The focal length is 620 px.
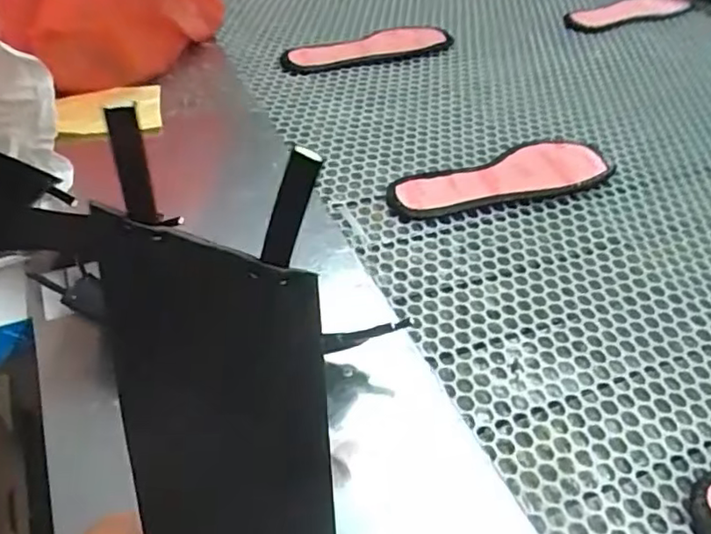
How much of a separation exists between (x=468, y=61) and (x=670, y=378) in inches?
21.53

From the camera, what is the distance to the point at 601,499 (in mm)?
394

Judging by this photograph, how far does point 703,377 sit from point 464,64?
0.541 meters

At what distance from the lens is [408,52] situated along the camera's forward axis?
2.852 ft

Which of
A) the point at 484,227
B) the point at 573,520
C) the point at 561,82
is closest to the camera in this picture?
the point at 573,520

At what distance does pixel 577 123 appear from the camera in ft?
2.474

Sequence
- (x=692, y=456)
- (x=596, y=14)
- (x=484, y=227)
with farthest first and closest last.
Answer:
(x=596, y=14) → (x=484, y=227) → (x=692, y=456)

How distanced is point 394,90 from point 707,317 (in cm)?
44.4

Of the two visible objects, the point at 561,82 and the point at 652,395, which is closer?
the point at 652,395

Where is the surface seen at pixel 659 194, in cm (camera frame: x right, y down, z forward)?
(32.3, -7.7, 65.7)

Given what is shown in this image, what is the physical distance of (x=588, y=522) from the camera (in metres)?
0.382

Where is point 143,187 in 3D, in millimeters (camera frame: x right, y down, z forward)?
(-52, -19, 151)

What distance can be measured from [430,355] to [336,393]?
0.093 m

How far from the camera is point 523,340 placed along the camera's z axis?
19.30 inches

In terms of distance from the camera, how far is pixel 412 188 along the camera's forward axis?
1.988 ft

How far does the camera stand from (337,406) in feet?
1.317

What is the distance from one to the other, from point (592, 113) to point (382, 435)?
55.8cm

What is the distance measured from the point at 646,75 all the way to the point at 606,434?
62.2cm

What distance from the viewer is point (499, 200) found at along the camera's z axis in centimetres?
61.4

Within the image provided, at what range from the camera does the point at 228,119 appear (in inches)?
25.62

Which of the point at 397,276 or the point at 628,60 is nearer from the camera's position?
the point at 397,276

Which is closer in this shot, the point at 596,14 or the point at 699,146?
the point at 699,146

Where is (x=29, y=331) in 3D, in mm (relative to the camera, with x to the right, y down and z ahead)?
(-238, 47, 451)
